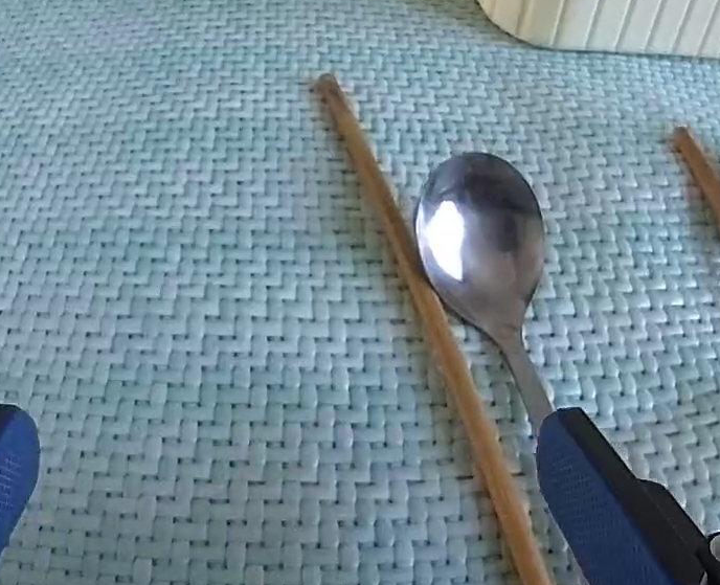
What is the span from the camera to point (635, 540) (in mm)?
80

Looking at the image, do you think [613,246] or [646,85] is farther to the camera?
[646,85]

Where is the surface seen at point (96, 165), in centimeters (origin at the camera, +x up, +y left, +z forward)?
(3.9, 8.1, 18.6)

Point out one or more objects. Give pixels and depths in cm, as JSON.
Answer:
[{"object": "chopstick", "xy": [457, 389], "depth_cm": 15.0}, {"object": "mat", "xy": [81, 170], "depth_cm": 18.4}]

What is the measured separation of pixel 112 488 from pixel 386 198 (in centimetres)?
10.6

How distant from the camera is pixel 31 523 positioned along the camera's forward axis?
12.5 centimetres

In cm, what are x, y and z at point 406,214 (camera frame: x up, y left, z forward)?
(2.2, -1.3, 18.3)

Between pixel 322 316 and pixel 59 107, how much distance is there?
12.3 cm

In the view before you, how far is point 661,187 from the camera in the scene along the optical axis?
194mm

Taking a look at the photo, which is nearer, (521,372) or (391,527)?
(391,527)

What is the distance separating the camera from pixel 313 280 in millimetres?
168

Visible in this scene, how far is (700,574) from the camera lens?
7.1 centimetres

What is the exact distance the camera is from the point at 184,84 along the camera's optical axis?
20.9 cm

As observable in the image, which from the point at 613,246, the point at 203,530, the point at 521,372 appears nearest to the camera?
the point at 203,530

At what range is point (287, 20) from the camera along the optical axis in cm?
23.5

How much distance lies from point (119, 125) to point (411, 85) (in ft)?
0.330

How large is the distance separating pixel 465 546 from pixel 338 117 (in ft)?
0.439

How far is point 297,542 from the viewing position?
5.10 inches
